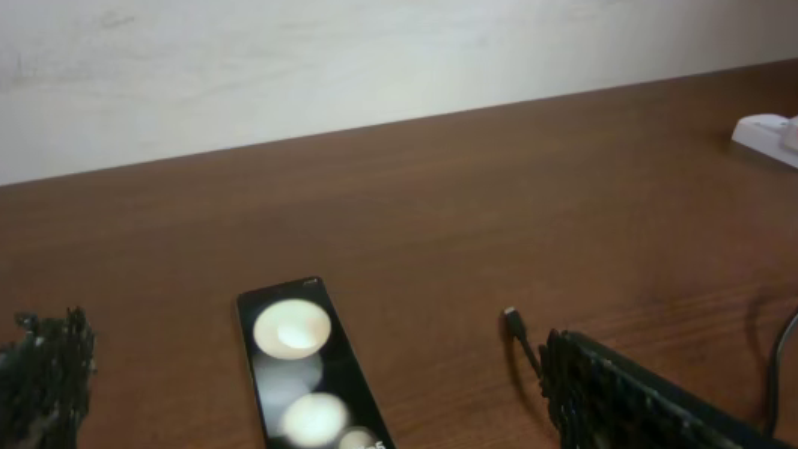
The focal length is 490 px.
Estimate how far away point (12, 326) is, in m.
0.384
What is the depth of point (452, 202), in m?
0.506
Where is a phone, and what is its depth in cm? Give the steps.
Pixel: (315, 398)
Endpoints: (253, 385), (357, 362)
Size in the image = √((357 - 253)² + (385 - 362)²) = 107 px
Actual size ≈ 7.2 cm
Distance = focal length × actual size / size in the image = 490 × 7.2 / 107 = 33.0 cm
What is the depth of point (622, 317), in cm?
36.2
